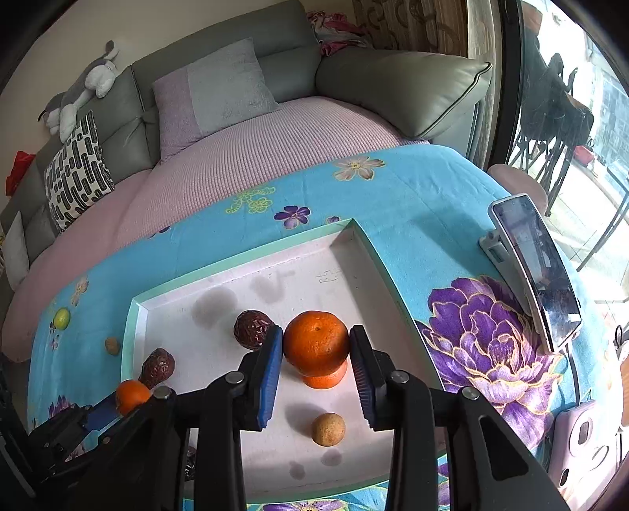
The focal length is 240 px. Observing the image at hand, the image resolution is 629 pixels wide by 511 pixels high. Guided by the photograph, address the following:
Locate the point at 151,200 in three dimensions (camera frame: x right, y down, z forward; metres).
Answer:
(-0.379, -0.163, 0.456)

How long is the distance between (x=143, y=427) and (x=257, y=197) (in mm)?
347

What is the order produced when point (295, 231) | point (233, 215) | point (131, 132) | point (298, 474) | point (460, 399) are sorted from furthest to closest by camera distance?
point (131, 132), point (233, 215), point (295, 231), point (298, 474), point (460, 399)

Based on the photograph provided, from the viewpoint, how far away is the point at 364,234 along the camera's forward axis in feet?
0.752

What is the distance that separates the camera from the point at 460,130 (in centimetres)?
41.4

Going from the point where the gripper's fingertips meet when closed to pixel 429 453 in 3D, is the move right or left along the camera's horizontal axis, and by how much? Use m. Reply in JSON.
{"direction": "right", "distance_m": 0.029}

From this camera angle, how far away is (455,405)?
0.066 metres

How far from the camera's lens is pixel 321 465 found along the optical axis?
143 millimetres

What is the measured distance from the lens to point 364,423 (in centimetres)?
15.8

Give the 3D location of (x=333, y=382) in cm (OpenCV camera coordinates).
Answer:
(1.5, 8.2, 16.3)

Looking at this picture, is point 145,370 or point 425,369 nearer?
point 425,369

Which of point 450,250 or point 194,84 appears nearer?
point 450,250

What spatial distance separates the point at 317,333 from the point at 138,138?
107.7cm

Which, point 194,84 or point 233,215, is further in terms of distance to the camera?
point 194,84

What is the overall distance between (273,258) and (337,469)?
216 millimetres

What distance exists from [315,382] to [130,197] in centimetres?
84.1

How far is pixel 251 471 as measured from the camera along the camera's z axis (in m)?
0.145

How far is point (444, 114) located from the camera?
0.365 meters

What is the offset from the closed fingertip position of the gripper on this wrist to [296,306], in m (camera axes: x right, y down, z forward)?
(-0.017, -0.002, 0.102)

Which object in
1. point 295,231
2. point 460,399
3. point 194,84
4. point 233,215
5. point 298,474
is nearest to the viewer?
point 460,399

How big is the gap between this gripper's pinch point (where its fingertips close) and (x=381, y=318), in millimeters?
98

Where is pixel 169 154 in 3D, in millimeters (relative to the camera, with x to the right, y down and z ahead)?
(-452, -365, 595)

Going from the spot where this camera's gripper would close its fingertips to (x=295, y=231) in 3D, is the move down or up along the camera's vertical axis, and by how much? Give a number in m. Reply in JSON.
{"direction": "up", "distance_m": 0.084}

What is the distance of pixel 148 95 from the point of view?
2.060ft

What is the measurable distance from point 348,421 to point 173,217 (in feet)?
1.470

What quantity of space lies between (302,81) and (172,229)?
74.0 cm

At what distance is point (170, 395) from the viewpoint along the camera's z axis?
0.209 feet
